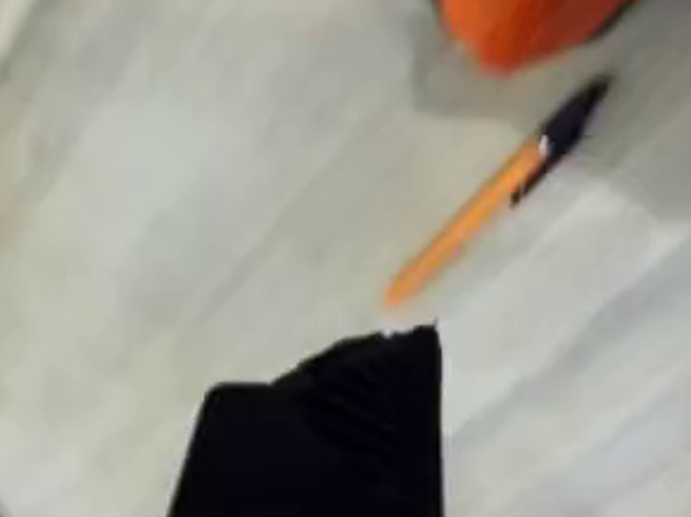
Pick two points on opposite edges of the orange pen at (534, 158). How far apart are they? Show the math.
Real size ≈ 14.0 cm
Edge pixels: (394, 304), (610, 80)
Apparent size = √((610 - 394)² + (304 - 80)²) = 311 px
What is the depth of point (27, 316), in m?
0.455
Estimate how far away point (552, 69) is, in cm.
34.0
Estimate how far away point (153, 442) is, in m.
0.489
